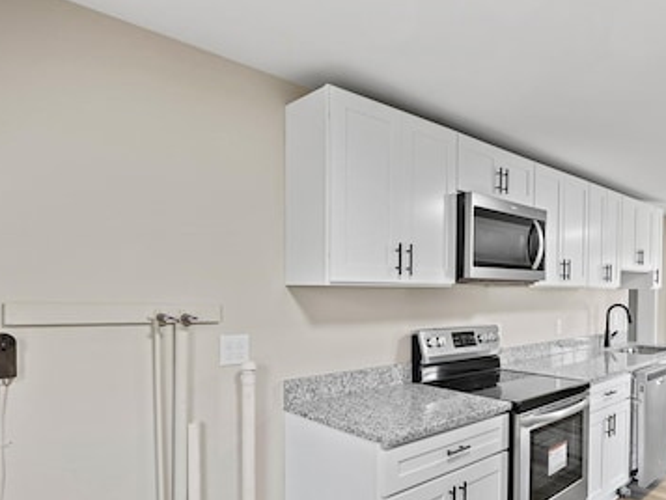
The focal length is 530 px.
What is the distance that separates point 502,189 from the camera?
293 centimetres

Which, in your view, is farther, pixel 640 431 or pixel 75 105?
pixel 640 431

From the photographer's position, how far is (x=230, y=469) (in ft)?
7.01

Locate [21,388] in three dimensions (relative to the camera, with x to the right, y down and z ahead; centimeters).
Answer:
(-97, 45, 175)

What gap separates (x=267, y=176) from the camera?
2.35 meters

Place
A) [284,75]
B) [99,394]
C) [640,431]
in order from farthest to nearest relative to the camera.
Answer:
[640,431] → [284,75] → [99,394]

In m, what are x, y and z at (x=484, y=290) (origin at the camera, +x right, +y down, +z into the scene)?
(0.99, 0.26, 3.32)

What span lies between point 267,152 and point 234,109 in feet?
0.69

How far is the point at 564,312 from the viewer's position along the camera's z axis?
4063 millimetres

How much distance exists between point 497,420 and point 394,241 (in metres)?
0.91

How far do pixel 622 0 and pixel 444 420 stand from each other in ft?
4.95

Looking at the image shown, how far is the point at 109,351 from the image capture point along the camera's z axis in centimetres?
192

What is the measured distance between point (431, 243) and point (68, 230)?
1489 millimetres

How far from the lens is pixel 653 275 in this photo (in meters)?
4.56

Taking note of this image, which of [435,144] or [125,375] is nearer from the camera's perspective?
[125,375]

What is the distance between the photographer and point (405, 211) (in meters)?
2.41

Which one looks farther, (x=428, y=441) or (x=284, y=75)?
(x=284, y=75)

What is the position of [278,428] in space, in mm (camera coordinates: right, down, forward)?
(-228, 786, 2289)

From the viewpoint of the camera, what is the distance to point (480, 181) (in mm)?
2789

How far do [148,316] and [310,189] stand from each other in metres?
0.80

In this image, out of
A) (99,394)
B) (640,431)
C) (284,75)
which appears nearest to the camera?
(99,394)

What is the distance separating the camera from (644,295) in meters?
4.99

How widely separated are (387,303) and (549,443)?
107cm
